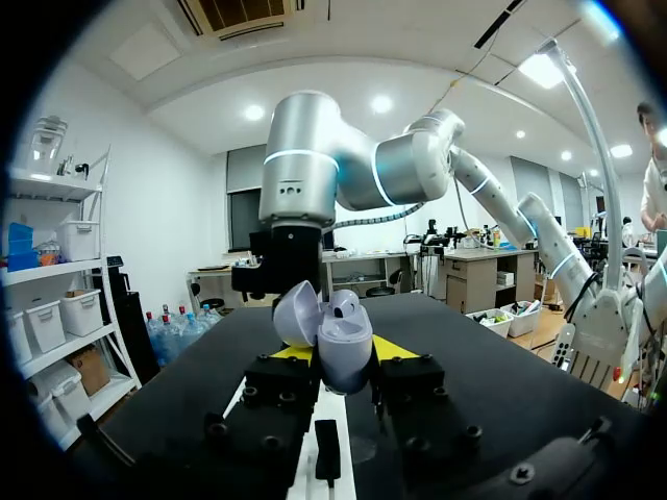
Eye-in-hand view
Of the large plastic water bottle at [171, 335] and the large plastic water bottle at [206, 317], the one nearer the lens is the large plastic water bottle at [171, 335].
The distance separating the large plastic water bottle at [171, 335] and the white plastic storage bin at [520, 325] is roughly 2732 mm.
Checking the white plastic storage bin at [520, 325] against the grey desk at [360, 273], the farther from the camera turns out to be the grey desk.
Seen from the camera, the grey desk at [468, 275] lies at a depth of 1611 mm.
